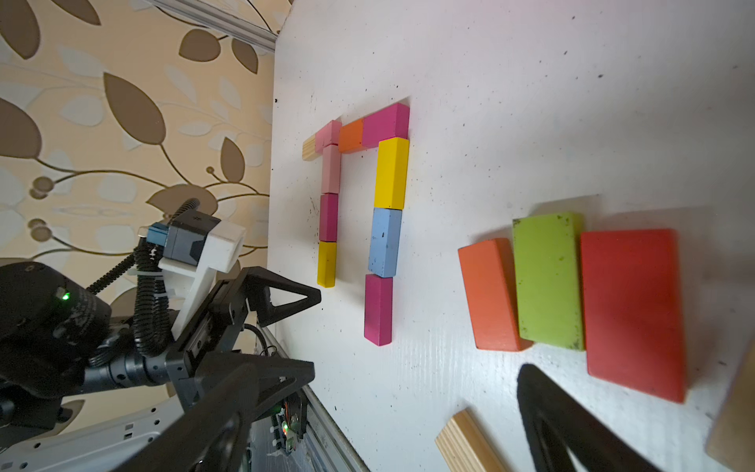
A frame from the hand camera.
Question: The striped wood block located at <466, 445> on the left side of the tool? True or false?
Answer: false

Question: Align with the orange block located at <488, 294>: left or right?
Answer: right

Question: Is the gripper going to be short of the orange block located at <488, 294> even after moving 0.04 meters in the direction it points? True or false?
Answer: true

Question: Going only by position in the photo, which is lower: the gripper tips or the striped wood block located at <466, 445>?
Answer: the striped wood block located at <466, 445>

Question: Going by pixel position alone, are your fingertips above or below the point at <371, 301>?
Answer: below

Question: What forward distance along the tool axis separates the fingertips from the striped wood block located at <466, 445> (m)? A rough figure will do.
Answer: 0.03

